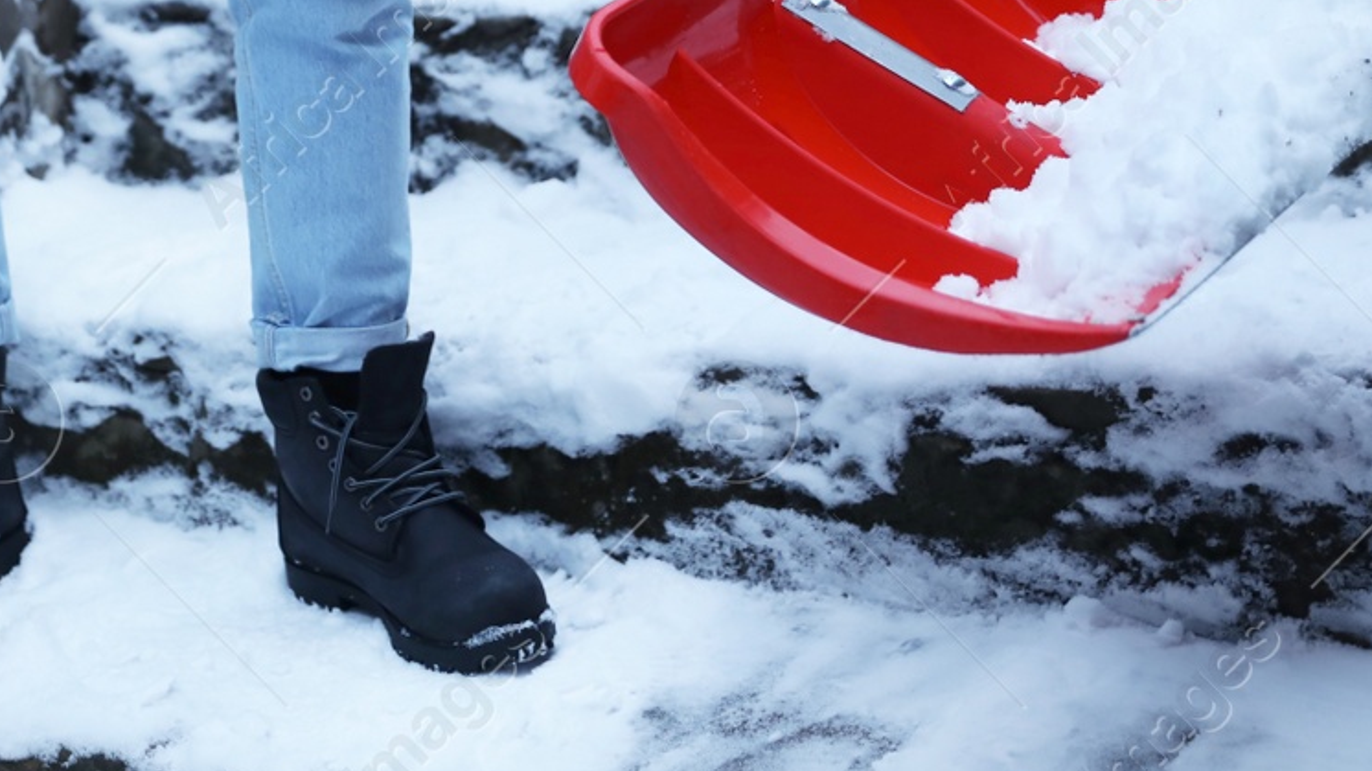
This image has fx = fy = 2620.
How much does the black leather boot located at (394,519) measure along its longest side, in m? Reply in plain English.
Answer: Probably 0.28 meters.
Give me the range from the camera to the black leather boot located at (394,519). Give it in m. Reply in plain English.
Answer: Around 2.05 meters.
